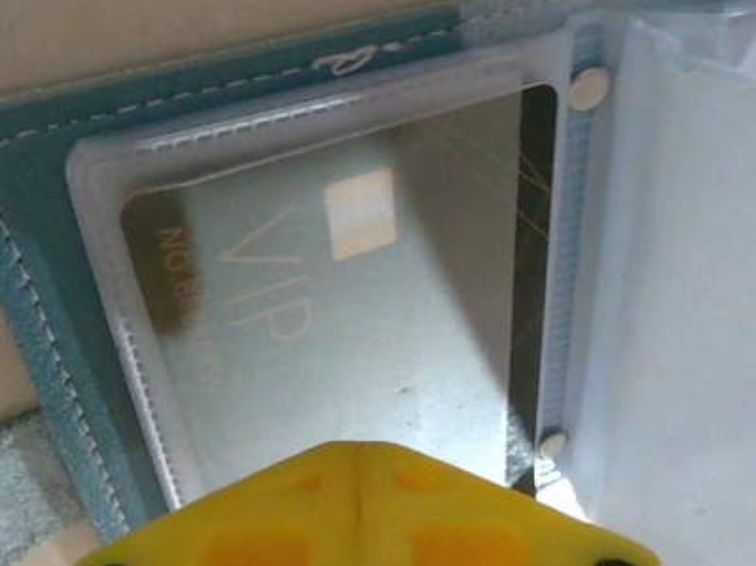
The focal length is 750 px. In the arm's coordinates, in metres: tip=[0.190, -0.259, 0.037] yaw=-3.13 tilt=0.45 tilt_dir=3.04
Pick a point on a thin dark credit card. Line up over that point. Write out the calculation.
Thin dark credit card: pixel (345, 288)
Spot straight below the gripper: (319, 416)
Error right in the image ≈ 0.004 m
Error up in the image ≈ 0.020 m
Image right, in the arm's axes = (cos(yaw), sin(yaw)) = (cos(-3.13), sin(-3.13)) = (-1.000, -0.012)
Image up, in the arm's axes = (-sin(yaw), cos(yaw)) = (0.012, -1.000)
Move = error right × image right + error up × image up = 0.004 × (-1.000, -0.012) + 0.020 × (0.012, -1.000) = (-0.004, -0.020) m
Target = tip + move = (0.190, -0.259) + (-0.004, -0.020) = (0.186, -0.279) m
Distance to move = √((-0.004)² + (-0.020)²) = 0.02040 m
Lined up already (within 0.02 m)? 0.02040 ≥ 0.02, so no
